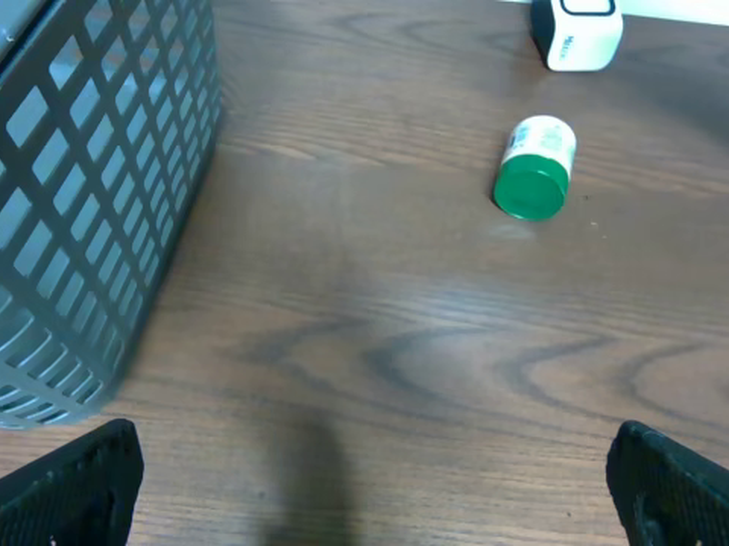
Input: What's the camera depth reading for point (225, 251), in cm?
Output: 44.6 centimetres
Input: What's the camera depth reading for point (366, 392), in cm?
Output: 39.2 centimetres
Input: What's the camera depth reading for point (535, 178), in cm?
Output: 45.0 centimetres
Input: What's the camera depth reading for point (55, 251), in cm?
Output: 24.0 centimetres
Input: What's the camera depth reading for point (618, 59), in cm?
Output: 64.6 centimetres
